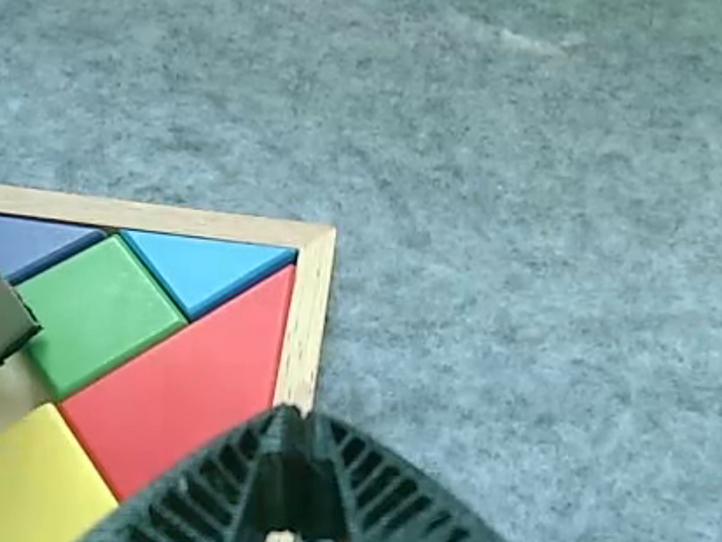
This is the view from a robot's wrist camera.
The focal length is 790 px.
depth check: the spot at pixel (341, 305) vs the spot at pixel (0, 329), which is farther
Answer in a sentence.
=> Ranking the spot at pixel (341, 305) and the spot at pixel (0, 329) by depth, the farther comes out as the spot at pixel (341, 305).
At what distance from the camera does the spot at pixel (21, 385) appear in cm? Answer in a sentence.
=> Measured from the camera, the spot at pixel (21, 385) is 18.9 centimetres away.
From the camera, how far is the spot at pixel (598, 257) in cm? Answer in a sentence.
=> The spot at pixel (598, 257) appears at a camera distance of 22.7 centimetres.
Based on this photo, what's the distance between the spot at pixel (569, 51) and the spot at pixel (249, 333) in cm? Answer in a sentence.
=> The straight-line distance between the spot at pixel (569, 51) and the spot at pixel (249, 333) is 16.1 centimetres.
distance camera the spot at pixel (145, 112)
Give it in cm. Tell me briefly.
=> The depth of the spot at pixel (145, 112) is 24.8 centimetres.
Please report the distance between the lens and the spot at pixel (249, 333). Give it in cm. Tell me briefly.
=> The depth of the spot at pixel (249, 333) is 19.5 centimetres.
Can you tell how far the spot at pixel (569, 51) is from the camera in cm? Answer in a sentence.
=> The camera sees the spot at pixel (569, 51) at a depth of 28.0 centimetres.
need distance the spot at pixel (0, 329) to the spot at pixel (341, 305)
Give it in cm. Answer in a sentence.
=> Taking depth into account, the spot at pixel (0, 329) and the spot at pixel (341, 305) are 8.4 centimetres apart.
